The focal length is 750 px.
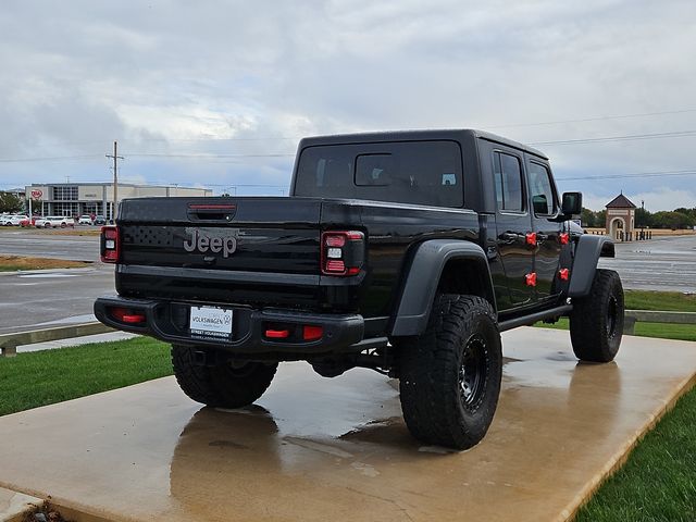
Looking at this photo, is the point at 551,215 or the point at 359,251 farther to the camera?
the point at 551,215

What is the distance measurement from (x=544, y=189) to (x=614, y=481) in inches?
114

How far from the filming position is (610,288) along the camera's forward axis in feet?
22.7

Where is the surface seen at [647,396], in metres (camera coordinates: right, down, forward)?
(2.26, 1.02, 5.67)

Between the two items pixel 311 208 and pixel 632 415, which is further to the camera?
pixel 632 415

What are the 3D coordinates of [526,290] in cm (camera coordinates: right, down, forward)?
(134, 22, 561)

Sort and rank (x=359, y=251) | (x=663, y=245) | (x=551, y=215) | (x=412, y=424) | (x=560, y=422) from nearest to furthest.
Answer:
1. (x=359, y=251)
2. (x=412, y=424)
3. (x=560, y=422)
4. (x=551, y=215)
5. (x=663, y=245)

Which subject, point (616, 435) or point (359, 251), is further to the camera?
point (616, 435)

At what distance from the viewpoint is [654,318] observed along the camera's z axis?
29.3ft

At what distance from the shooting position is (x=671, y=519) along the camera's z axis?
11.4 ft

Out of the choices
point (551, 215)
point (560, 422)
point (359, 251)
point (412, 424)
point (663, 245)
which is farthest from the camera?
point (663, 245)

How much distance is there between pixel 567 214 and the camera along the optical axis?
6.43m

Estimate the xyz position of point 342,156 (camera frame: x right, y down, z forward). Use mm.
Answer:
(-45, -787, 5633)

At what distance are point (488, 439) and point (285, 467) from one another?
1.31m

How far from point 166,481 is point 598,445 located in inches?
98.2

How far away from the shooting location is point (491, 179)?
5121 mm

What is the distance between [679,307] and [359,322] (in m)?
13.6

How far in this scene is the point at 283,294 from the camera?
3703 mm

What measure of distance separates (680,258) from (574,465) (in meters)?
37.6

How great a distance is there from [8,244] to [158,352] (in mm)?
37148

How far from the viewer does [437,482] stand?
3.85 metres

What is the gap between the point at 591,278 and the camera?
21.7 ft

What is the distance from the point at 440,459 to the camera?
166 inches
